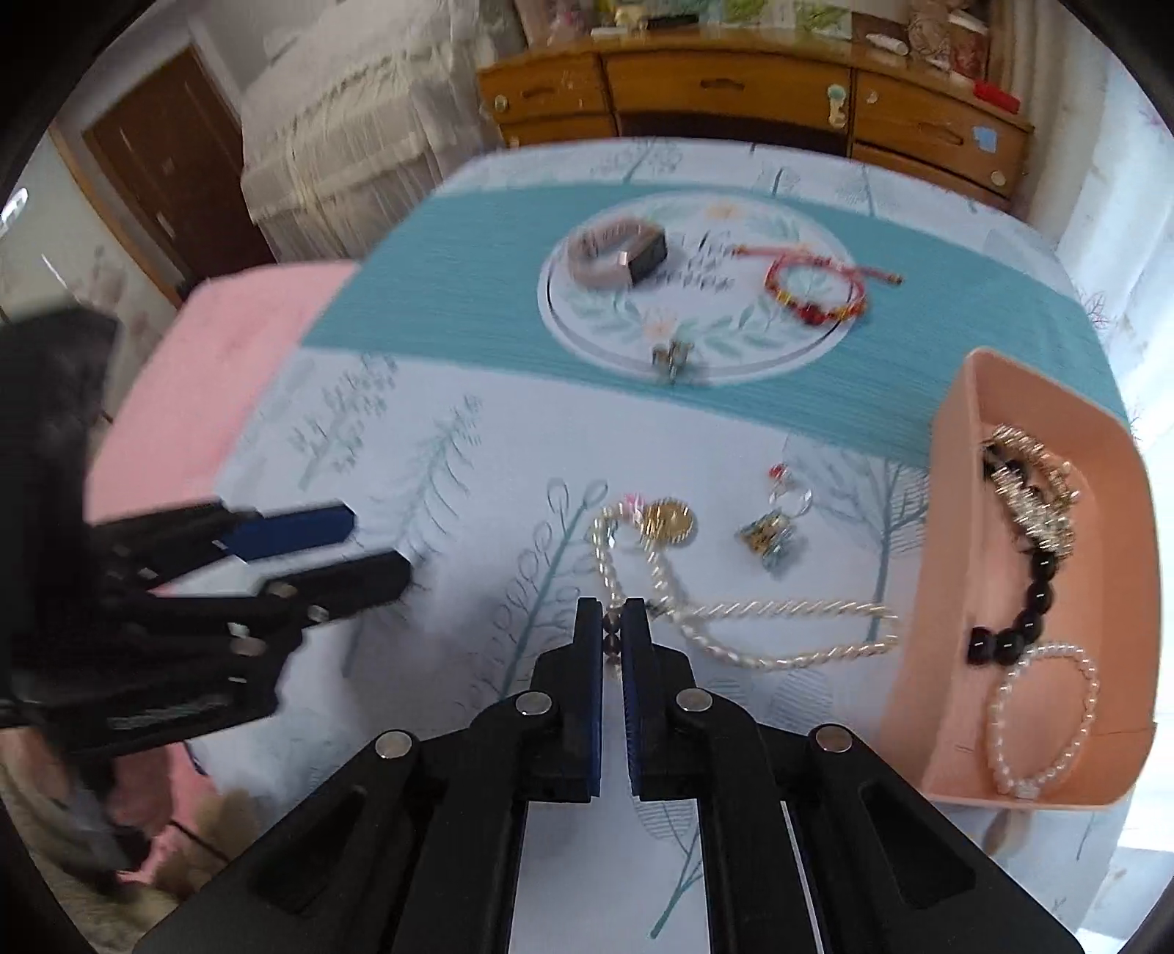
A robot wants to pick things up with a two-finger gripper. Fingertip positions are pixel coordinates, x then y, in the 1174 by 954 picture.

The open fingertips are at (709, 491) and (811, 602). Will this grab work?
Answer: No

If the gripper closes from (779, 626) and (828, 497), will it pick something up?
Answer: No

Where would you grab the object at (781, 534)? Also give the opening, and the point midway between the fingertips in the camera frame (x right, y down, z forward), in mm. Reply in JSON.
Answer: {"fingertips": [[749, 499], [787, 579]], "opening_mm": 37, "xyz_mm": [65, 13, 170]}

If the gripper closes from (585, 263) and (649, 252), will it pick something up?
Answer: No

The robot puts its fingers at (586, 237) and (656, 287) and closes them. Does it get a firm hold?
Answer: Yes

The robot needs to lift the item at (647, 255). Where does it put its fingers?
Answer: [[555, 272], [682, 247]]

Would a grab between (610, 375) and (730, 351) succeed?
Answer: Yes

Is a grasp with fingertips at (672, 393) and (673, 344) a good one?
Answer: Yes

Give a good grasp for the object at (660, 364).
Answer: [[641, 393], [705, 346]]

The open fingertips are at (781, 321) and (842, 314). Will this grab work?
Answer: No

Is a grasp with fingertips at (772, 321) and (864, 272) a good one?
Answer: Yes

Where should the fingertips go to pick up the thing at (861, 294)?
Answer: [[748, 283], [881, 312]]

